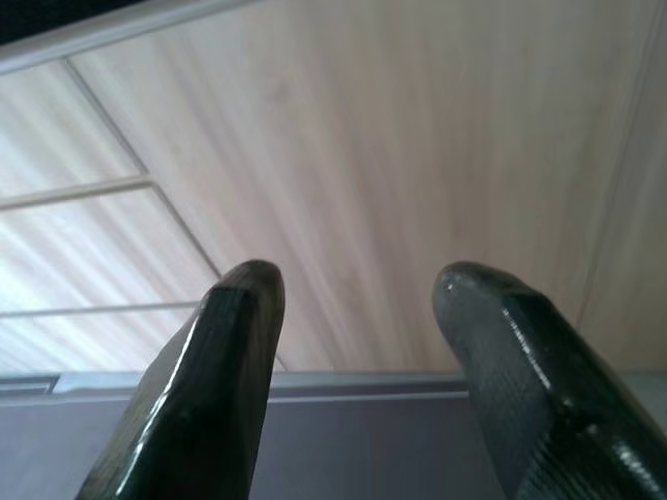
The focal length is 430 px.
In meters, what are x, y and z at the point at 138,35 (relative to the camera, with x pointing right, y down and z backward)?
(-0.183, -0.196, -0.388)

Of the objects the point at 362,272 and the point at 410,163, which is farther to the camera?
the point at 362,272

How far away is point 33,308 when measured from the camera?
2.749 feet

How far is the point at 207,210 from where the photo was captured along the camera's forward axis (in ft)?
1.851

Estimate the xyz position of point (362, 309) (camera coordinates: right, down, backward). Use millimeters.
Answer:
(42, 101, -708)

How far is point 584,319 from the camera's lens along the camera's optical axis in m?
0.654

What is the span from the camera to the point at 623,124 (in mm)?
410

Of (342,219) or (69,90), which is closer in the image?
(69,90)

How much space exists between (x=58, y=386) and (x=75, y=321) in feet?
1.293

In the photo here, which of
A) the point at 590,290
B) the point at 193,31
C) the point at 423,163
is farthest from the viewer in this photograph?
the point at 590,290

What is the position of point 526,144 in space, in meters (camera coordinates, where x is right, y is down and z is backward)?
(0.195, -0.108, -0.436)

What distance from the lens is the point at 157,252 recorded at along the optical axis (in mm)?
648

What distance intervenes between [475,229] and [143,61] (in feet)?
1.359

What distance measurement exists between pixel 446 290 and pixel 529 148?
1.321 feet

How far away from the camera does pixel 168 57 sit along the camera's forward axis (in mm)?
402

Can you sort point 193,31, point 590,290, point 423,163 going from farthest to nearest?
point 590,290 → point 423,163 → point 193,31

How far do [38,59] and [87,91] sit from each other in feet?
0.154

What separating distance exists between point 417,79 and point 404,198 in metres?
0.151

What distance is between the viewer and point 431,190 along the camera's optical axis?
19.53 inches

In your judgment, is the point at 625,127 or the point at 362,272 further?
the point at 362,272

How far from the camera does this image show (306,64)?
1.292ft

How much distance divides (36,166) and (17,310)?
1.557ft

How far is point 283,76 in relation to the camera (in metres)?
0.405
